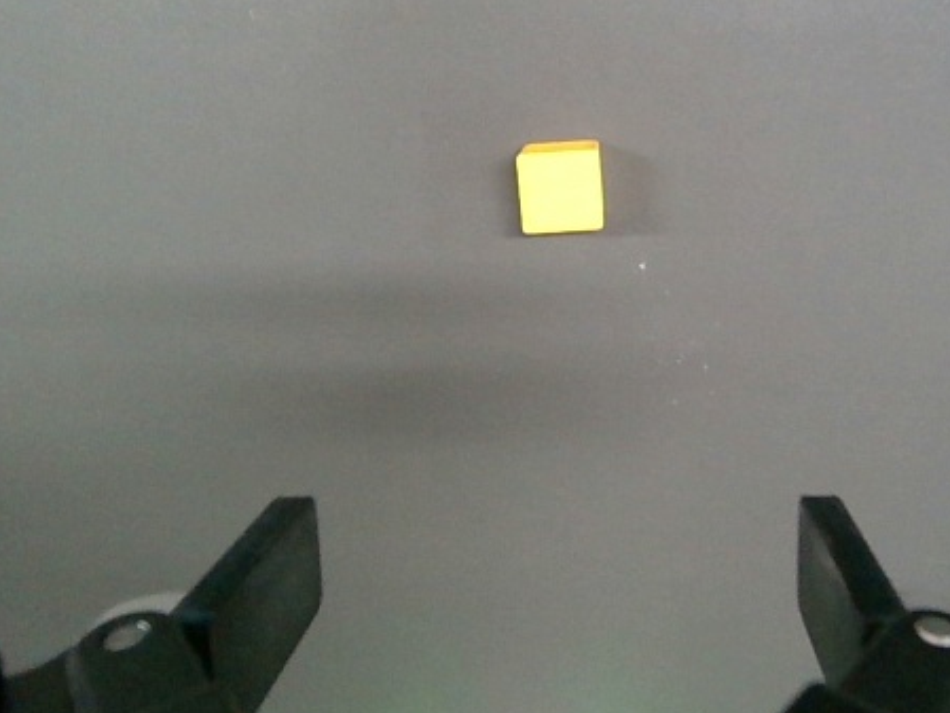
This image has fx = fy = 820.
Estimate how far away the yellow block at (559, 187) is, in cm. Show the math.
True size ≈ 5.6 cm
Edges: (557, 141), (562, 232)
Size in the image = √((562 - 557)² + (232 - 141)²) = 91 px
Distance from the camera = focal length × true size / size in the image = 820 × 5.6 / 91 = 50.5 cm
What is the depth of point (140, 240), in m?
0.56
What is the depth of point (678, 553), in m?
0.61
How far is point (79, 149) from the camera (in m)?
0.54
